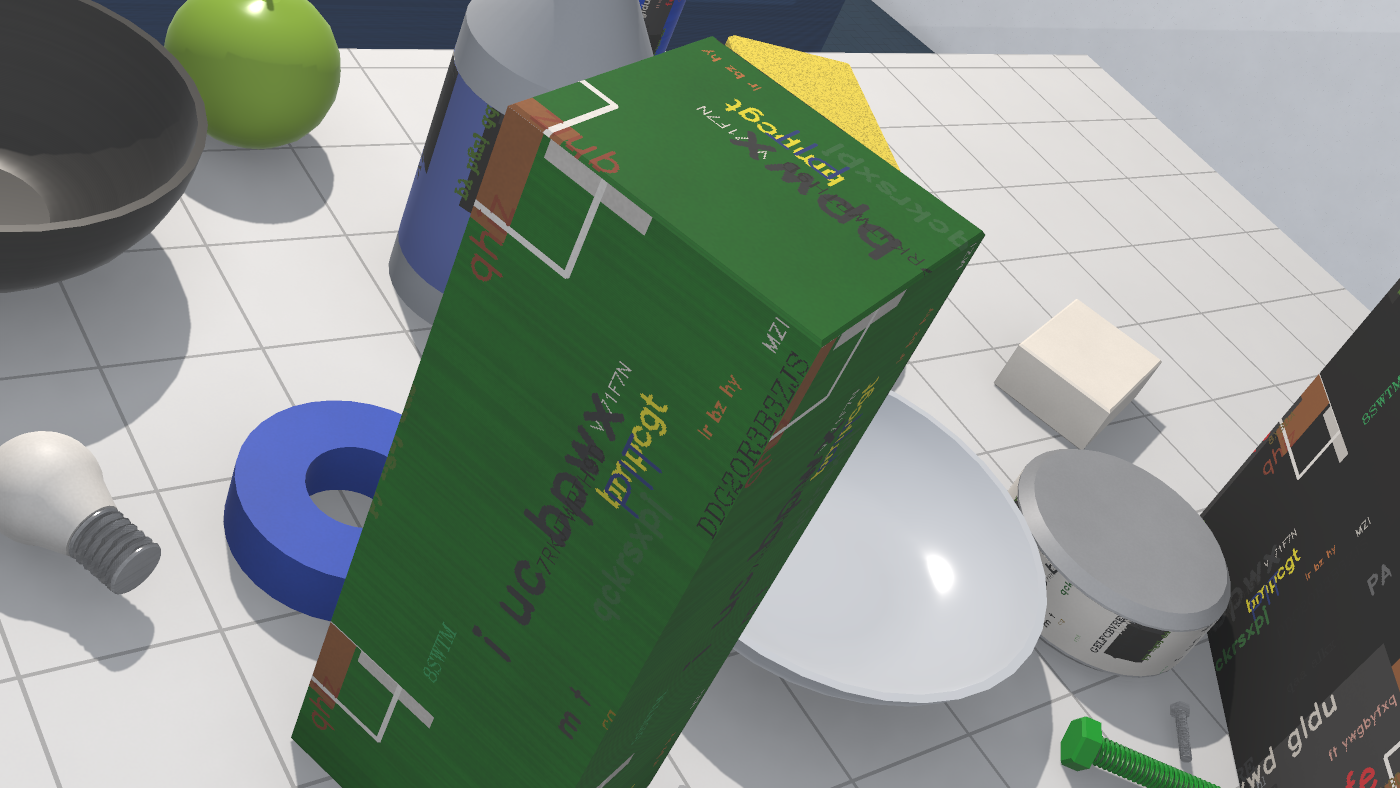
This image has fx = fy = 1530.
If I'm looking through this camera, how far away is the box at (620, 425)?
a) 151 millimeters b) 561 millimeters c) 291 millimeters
c)

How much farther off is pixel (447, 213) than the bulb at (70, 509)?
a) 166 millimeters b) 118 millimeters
b)

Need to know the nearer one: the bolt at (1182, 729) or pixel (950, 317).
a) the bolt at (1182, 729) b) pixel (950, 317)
a)

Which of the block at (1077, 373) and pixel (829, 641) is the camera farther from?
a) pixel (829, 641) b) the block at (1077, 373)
b)

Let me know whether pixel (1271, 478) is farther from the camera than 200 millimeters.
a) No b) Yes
b)

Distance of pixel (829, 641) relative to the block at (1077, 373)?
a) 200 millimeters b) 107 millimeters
a)

